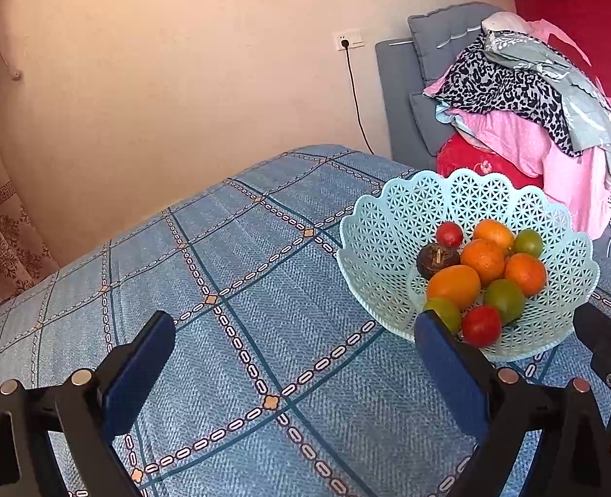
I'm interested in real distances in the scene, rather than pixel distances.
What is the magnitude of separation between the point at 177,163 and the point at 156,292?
0.875m

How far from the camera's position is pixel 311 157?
0.498 meters

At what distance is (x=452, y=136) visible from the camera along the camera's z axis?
1.270 metres

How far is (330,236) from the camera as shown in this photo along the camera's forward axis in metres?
0.323

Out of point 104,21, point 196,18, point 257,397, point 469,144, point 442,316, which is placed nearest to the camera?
point 442,316

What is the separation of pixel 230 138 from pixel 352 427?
113.8cm

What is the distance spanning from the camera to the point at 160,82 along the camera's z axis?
864 mm

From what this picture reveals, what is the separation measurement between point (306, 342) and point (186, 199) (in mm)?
388

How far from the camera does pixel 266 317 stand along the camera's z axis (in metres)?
0.265

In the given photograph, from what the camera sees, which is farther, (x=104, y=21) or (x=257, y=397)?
(x=104, y=21)

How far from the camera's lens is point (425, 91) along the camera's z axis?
49.24 inches

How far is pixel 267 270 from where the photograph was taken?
1.013 feet

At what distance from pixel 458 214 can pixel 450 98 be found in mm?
1225

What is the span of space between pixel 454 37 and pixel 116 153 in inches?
67.76

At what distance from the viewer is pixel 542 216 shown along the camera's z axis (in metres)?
0.217

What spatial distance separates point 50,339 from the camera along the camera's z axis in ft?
0.868

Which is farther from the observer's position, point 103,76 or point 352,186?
point 103,76

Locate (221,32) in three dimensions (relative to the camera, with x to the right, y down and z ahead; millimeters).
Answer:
(-311, -816, 889)

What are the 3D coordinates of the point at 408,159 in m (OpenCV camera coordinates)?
(0.565, -0.480, 1.520)

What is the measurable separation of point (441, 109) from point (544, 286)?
4.319ft

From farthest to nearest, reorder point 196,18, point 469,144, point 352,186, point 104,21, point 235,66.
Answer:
point 469,144
point 235,66
point 196,18
point 104,21
point 352,186

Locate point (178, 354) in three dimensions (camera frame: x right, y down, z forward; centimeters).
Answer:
(-11.5, 9.9, 24.5)
